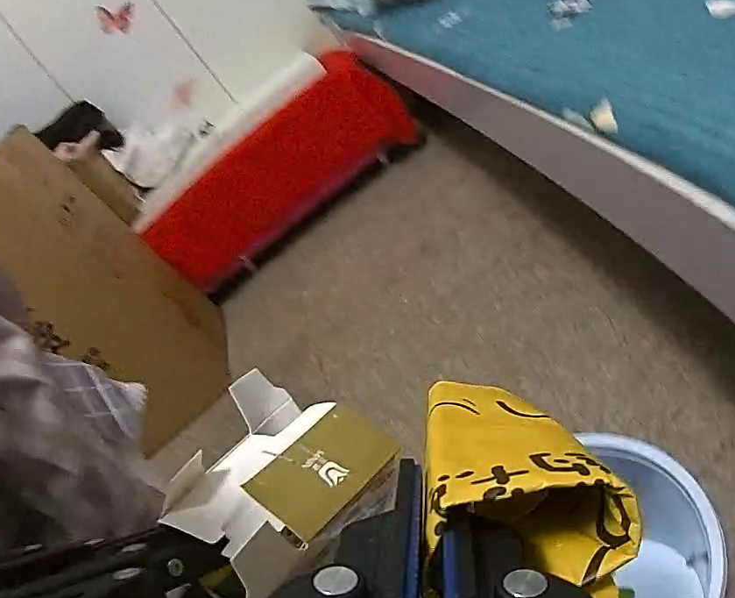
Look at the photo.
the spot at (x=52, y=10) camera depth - 130.1 centimeters
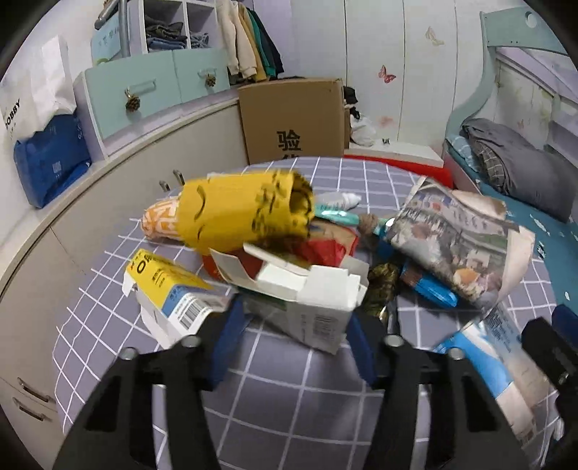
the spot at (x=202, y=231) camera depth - 12.8 centimeters
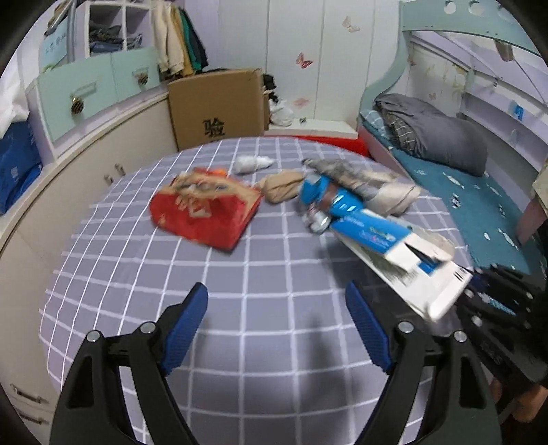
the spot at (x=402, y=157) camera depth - 103.9 centimeters
